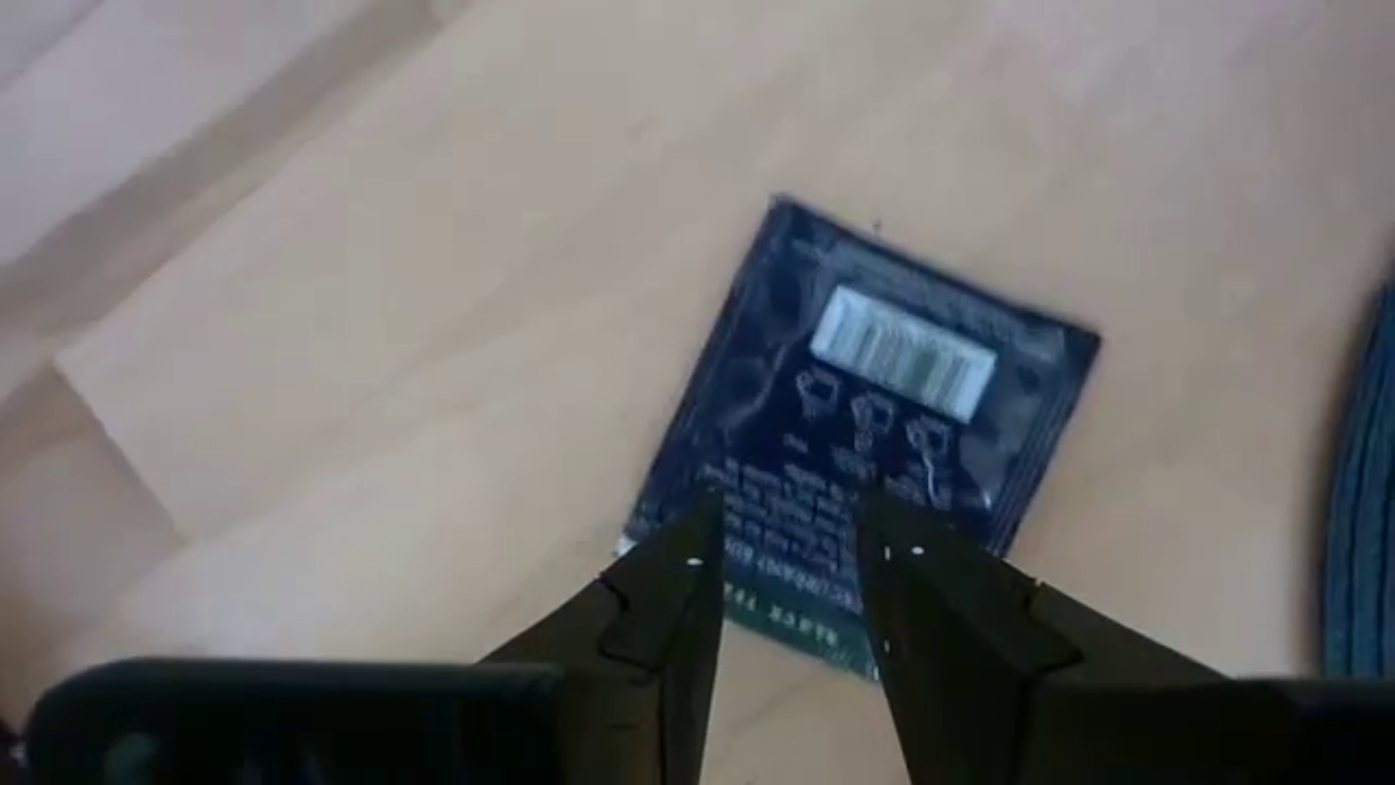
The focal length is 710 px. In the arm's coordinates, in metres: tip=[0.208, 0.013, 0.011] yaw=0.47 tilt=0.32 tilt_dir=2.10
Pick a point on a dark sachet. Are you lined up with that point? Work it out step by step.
Dark sachet: pixel (870, 415)
Spot straight below the gripper: (763, 506)
Offset right in the picture ≈ 0.018 m
Offset up in the picture ≈ 0.016 m
Picture right, in the arm's axes = (cos(yaw), sin(yaw)) = (cos(0.47), sin(0.47)) = (0.892, 0.453)
Picture up, in the arm's axes = (-sin(yaw), cos(yaw)) = (-0.453, 0.892)
Move = offset right × picture right + offset up × picture up = 0.018 × (0.892, 0.453) + 0.016 × (-0.453, 0.892) = (0.009, 0.022) m
Target = tip + move = (0.208, 0.013) + (0.009, 0.022) = (0.217, 0.035) m
Distance to move = √(0.009² + 0.022²) = 0.024 m
Lined up (within 0.02 m)? 0.024 ≥ 0.02, so no
